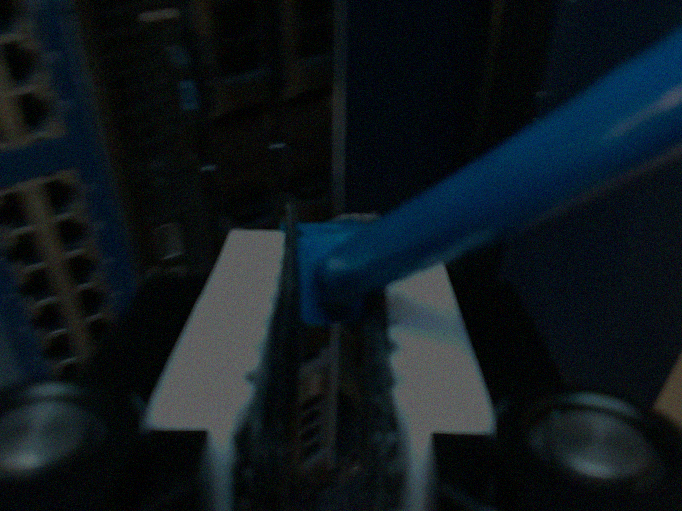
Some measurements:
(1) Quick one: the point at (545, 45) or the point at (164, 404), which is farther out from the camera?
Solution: the point at (545, 45)
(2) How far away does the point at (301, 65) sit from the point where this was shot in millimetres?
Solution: 212 mm
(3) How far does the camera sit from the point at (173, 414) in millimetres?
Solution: 65 mm
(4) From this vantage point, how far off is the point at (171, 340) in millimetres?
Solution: 78 mm
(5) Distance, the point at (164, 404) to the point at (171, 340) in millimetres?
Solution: 13 mm
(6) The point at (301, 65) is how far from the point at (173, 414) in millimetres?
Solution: 166 mm
